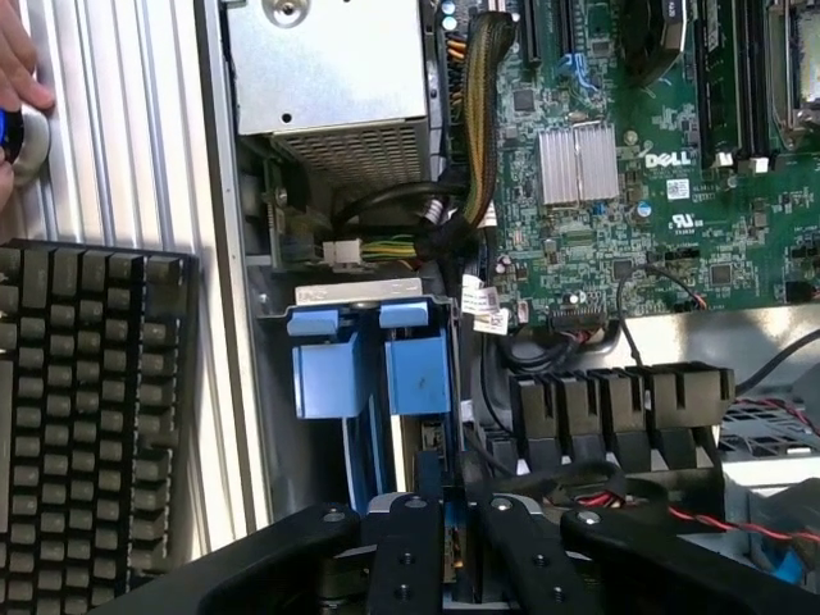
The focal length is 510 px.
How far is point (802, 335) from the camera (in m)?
0.317
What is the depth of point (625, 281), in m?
0.307
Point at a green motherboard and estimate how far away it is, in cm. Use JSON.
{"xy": [736, 231], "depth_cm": 30.2}
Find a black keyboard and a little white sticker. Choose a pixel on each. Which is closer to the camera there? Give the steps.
Black keyboard: pixel (98, 323), depth ≈ 31.4 cm
Little white sticker: pixel (493, 323), depth ≈ 25.6 cm
Depths: 25.6 < 31.4
Answer: little white sticker
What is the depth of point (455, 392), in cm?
18.0
